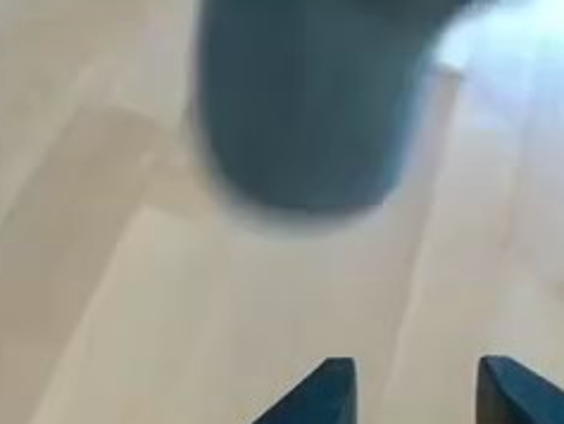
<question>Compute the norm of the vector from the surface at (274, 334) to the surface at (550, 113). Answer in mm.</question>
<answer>around 252mm</answer>
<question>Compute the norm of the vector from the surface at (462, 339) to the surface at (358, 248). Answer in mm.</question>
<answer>around 71mm</answer>
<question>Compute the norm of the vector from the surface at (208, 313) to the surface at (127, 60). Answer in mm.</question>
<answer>around 149mm</answer>
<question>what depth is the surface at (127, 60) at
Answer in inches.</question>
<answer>around 16.7in</answer>
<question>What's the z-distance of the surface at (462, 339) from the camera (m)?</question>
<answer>around 0.388m</answer>
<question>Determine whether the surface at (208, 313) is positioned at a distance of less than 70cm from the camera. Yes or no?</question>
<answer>yes</answer>
